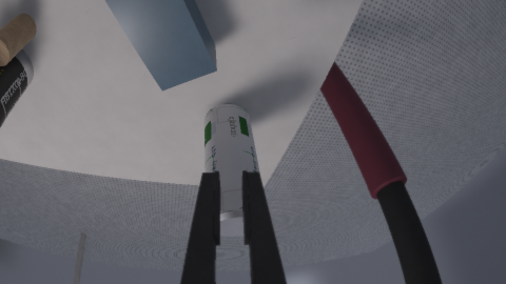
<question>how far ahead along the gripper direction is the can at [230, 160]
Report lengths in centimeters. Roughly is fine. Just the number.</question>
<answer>6</answer>
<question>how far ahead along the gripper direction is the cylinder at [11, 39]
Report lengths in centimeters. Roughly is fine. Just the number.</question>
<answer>9</answer>
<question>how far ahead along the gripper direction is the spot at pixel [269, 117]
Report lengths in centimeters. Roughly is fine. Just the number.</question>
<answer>15</answer>
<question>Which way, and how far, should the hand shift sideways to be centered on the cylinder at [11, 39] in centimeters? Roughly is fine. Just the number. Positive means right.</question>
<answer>-19</answer>
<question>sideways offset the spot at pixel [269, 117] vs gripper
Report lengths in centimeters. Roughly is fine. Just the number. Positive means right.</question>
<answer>+5</answer>
